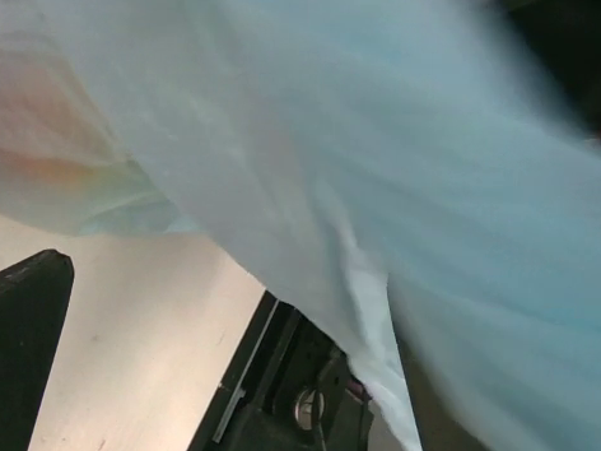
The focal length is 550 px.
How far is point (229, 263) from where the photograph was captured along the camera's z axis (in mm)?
365

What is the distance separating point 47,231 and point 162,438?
0.463 ft

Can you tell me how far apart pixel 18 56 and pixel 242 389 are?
0.809 ft

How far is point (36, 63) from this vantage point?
25.7 cm

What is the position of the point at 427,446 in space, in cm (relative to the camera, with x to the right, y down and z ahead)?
(2.6, 4.6, 12.0)

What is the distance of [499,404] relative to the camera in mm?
87

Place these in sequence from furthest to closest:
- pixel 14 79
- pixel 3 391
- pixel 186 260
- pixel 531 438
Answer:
1. pixel 186 260
2. pixel 14 79
3. pixel 3 391
4. pixel 531 438

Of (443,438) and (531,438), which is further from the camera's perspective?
(443,438)

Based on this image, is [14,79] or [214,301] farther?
[214,301]

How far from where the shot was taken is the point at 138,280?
12.25 inches

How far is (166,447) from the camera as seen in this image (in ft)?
1.063

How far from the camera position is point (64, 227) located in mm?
276

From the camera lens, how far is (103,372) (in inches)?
11.56

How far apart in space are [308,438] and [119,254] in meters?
0.208

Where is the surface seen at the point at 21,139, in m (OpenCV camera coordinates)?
(-0.138, -0.042, 0.257)

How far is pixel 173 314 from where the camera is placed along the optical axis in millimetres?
330
